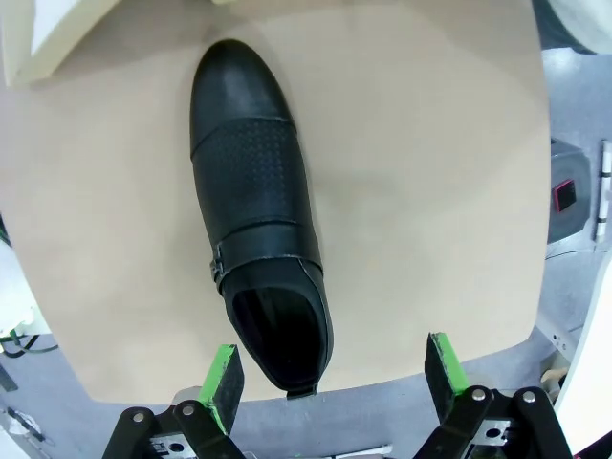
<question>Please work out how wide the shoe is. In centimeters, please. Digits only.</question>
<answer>7.7</answer>
